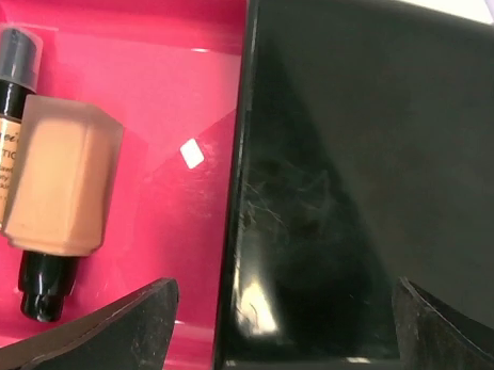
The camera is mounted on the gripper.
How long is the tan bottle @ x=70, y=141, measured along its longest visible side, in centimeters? 10.0 cm.
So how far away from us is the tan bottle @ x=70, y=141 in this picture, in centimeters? 18.5 cm.
